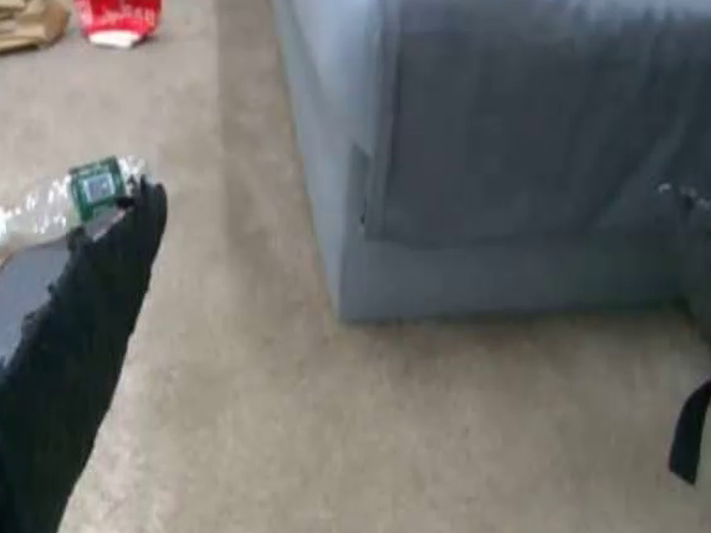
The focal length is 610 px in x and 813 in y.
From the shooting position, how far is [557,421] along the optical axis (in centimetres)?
63.5

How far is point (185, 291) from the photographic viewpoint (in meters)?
0.705

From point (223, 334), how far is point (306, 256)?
146 mm

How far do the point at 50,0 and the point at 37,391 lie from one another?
1170mm

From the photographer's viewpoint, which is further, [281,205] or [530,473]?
[281,205]

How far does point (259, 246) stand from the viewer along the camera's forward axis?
77.4cm

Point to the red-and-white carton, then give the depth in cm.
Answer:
(116, 9), 110.0 cm

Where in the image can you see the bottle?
[66, 198]

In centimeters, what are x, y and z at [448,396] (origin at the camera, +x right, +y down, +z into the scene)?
(9.8, 10.2, 64.4)

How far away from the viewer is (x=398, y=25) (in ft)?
1.542

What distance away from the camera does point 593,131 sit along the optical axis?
0.554 meters

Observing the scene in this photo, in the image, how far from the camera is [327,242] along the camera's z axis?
28.33 inches

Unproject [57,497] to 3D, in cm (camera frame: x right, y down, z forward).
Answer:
(-3.9, 2.3, 8.1)

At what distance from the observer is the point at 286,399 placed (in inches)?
24.40

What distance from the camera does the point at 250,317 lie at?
0.690 m

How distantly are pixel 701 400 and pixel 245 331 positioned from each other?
48.8 centimetres

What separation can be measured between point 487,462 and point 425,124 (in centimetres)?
25.8

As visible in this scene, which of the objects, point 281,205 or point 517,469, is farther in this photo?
point 281,205
